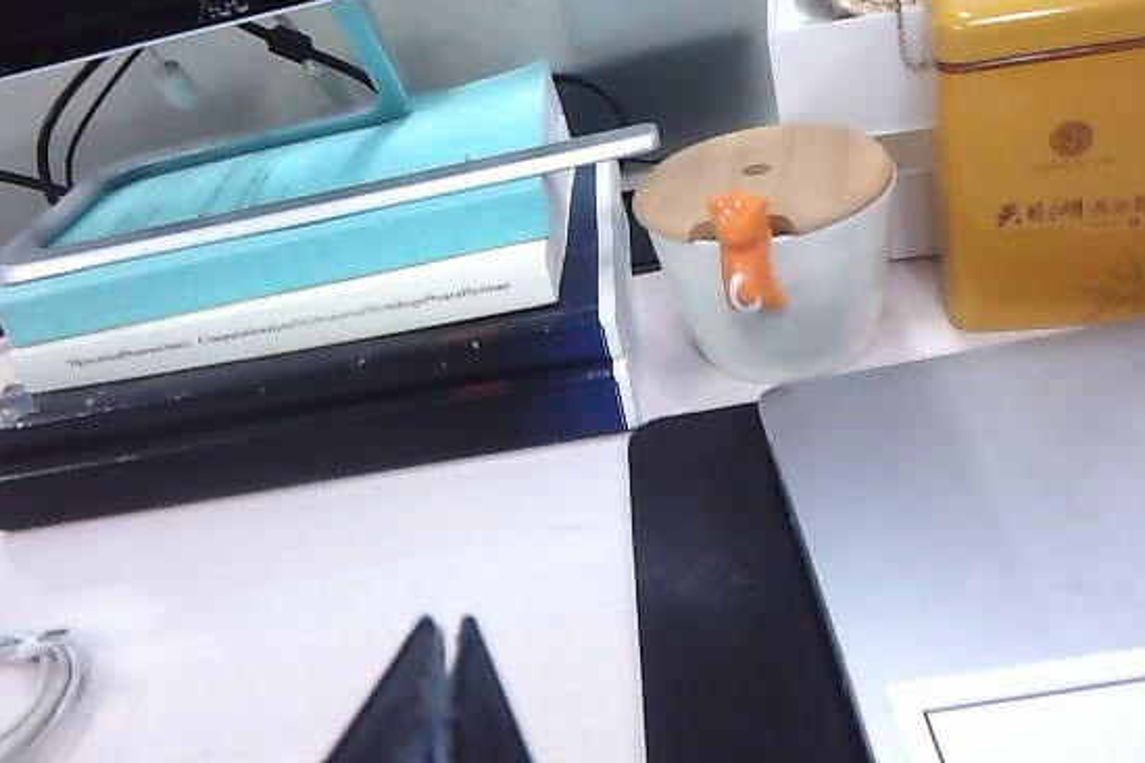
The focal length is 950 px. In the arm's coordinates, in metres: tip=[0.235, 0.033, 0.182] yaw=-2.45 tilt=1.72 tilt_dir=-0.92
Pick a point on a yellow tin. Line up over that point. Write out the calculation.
Yellow tin: pixel (1064, 136)
Where the gripper would land: below the picture
Error right in the picture ~ 0.183 m
Error up in the picture ~ 0.267 m
Picture right, in the arm's axes = (cos(yaw), sin(yaw)) = (cos(-2.45), sin(-2.45)) = (-0.770, -0.638)
Picture up, in the arm's axes = (-sin(yaw), cos(yaw)) = (0.638, -0.770)
Move = error right * picture right + error up * picture up = 0.183 * (-0.770, -0.638) + 0.267 * (0.638, -0.770) = (0.029, -0.322) m
Target = tip + move = (0.235, 0.033) + (0.029, -0.322) = (0.264, -0.289) m
Distance to move = sqrt(0.029**2 + (-0.322)**2) = 0.323 m
Lined up before the move (within 0.02 m)? 0.323 >= 0.02, so no
